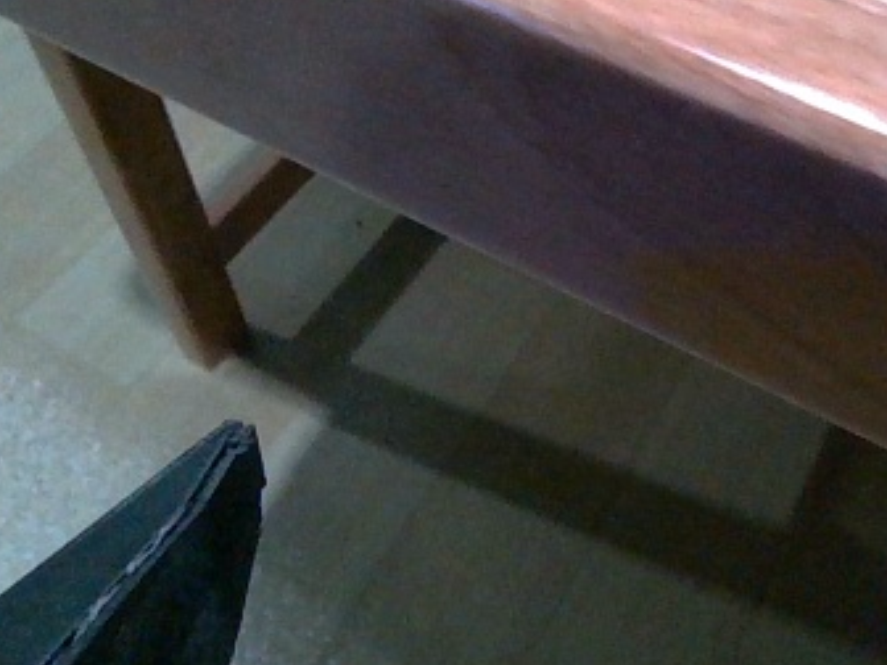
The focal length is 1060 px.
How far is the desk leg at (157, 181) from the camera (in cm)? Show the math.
True size ≈ 5.5 cm
Opposite edges: (110, 205), (185, 167)
Apparent size = √((185 − 110)² + (205 − 167)²) = 84 px
Distance from the camera = focal length × true size ÷ apparent size = 1060 × 5.5 ÷ 84 = 69.4 cm
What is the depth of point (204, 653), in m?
0.088
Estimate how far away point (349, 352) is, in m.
0.895
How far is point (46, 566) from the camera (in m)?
0.077
